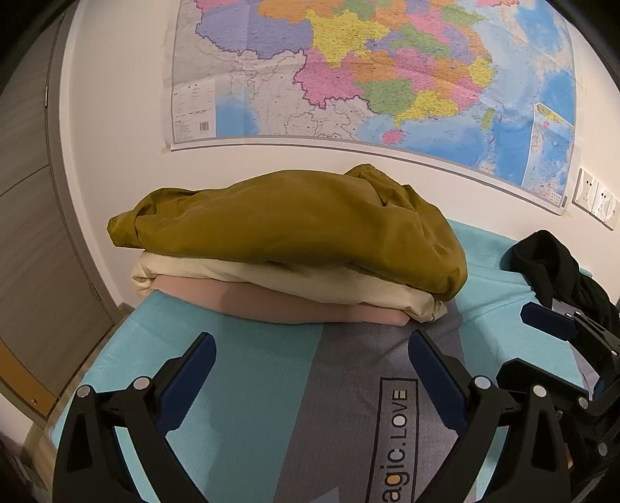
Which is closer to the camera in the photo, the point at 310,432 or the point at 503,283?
the point at 310,432

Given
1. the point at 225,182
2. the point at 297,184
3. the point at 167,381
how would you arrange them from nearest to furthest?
the point at 167,381, the point at 297,184, the point at 225,182

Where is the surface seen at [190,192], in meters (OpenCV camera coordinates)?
(-0.215, -0.133, 0.375)

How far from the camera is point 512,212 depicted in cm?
36.7

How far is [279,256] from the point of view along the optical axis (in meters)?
0.23

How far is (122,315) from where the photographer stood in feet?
3.60

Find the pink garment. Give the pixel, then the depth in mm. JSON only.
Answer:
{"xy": [294, 305], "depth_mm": 253}

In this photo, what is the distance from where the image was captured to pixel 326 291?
9.12 inches

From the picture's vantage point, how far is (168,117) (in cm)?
42.1

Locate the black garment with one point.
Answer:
(550, 263)

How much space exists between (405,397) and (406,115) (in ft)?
1.39

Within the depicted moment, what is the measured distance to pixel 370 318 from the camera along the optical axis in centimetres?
25.4

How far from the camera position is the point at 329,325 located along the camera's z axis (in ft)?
0.86

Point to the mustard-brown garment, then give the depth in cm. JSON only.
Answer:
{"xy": [294, 228], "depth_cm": 23.4}

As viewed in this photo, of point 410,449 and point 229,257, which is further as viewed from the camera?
point 229,257

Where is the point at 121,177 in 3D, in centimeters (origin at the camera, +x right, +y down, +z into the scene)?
(-62.8, -29.8, 57.3)

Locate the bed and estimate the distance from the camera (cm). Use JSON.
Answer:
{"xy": [240, 371], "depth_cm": 21.3}

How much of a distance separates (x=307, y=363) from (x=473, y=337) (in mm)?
218

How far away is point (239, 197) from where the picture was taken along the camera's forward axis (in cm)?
29.7

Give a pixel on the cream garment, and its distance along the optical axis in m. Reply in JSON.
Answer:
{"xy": [271, 277], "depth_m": 0.235}

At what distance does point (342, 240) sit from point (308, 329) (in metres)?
0.10

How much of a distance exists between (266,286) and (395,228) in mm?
145
